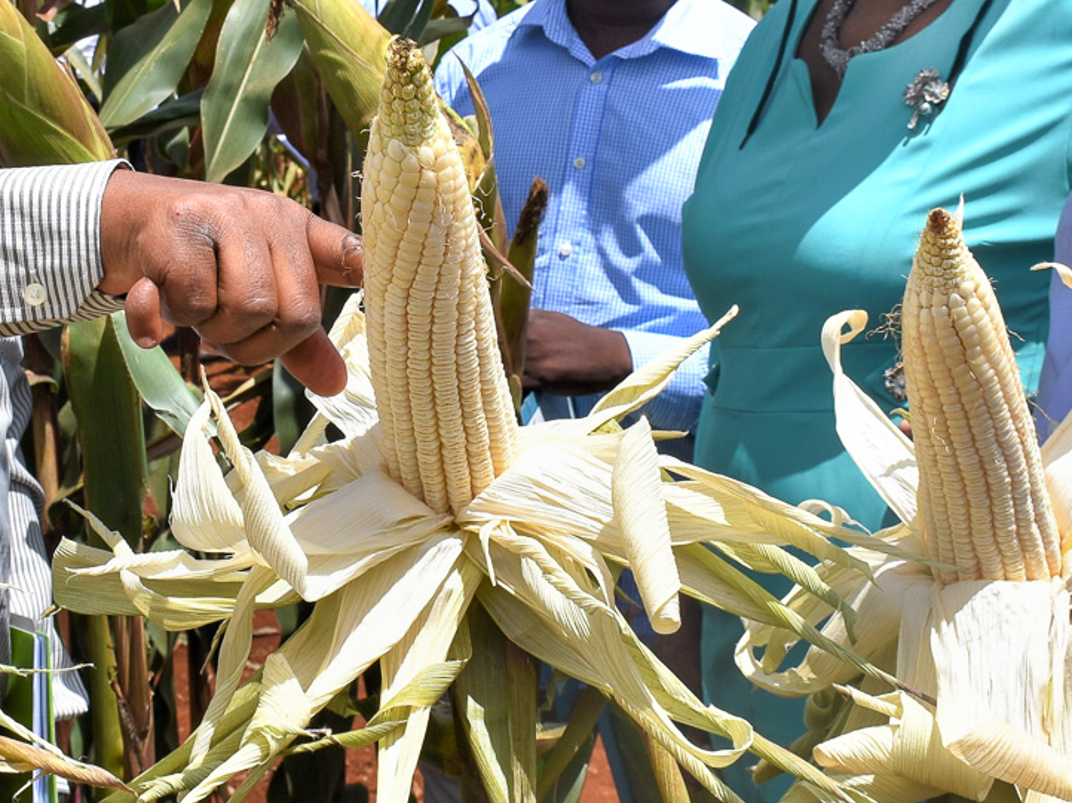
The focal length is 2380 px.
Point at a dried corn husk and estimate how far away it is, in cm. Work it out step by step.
Pixel: (441, 539)
Edge pixels: (66, 546), (818, 607)
Apparent span = √((818 − 66)² + (607 − 546)²) = 754 px
True span ≈ 29.3 cm
Distance = focal length × true span / apparent span = 2380 × 29.3 / 754 = 92.5 cm
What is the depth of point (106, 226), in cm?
103.8
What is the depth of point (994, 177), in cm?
164.4
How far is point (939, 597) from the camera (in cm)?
100.7
